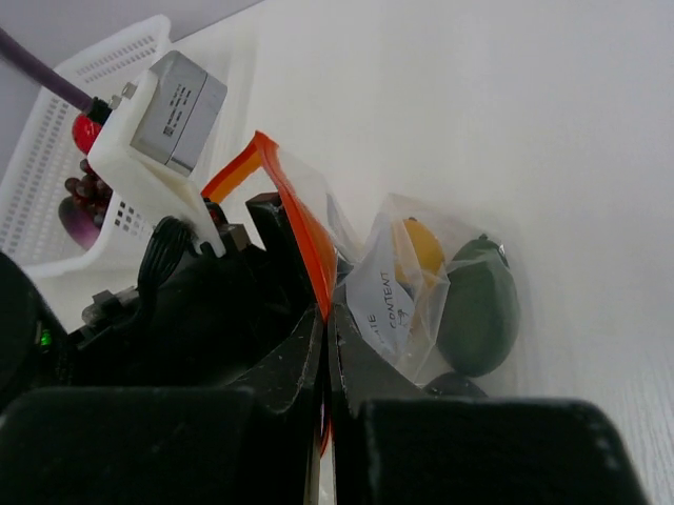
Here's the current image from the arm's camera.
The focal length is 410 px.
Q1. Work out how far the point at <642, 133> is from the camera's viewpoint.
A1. Approximately 0.312 m

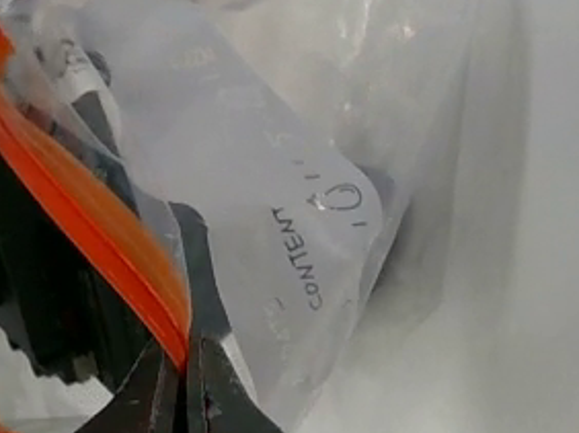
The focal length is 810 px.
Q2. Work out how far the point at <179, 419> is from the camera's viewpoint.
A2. Approximately 0.101 m

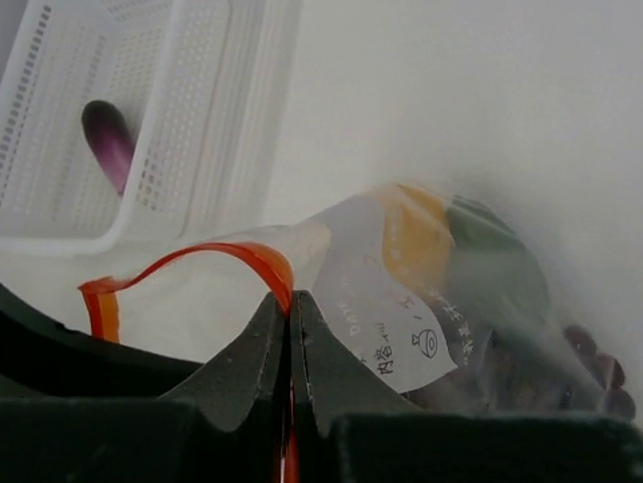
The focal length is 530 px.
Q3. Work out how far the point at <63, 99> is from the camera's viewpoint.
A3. Approximately 0.625 m

